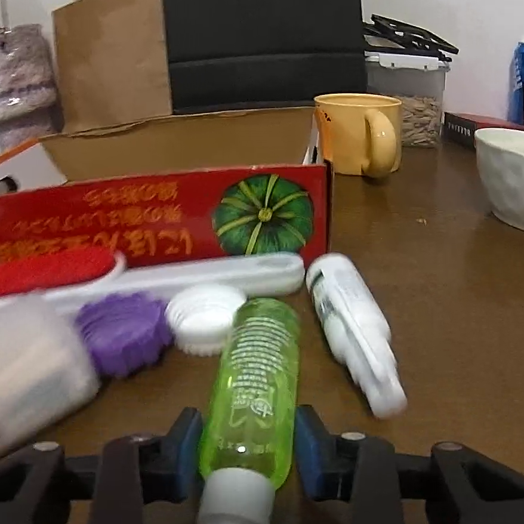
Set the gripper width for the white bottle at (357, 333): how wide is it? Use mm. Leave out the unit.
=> 28
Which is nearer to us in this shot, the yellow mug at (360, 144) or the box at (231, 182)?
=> box
